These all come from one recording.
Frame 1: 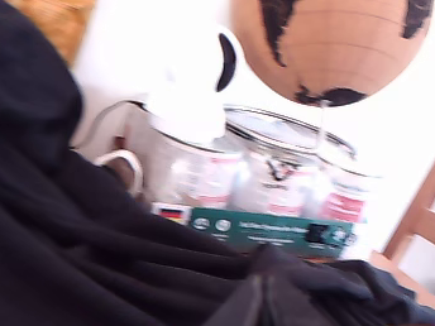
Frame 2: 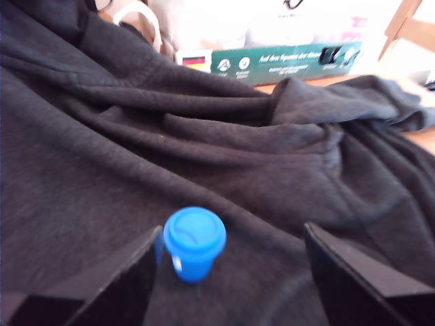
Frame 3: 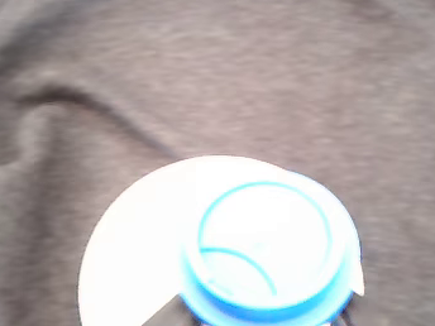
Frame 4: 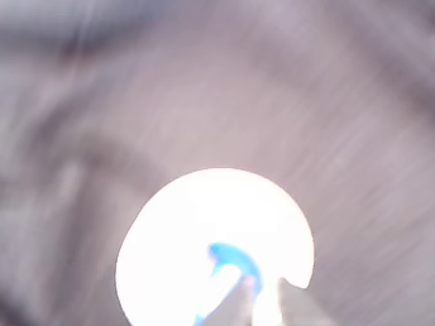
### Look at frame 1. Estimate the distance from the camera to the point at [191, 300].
50.7 cm

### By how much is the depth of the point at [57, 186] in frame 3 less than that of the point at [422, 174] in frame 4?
10.8 cm

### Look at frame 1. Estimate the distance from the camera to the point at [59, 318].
47.0 cm

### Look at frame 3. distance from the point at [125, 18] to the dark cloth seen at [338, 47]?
11.3 cm

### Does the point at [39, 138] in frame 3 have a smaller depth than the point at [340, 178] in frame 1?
yep

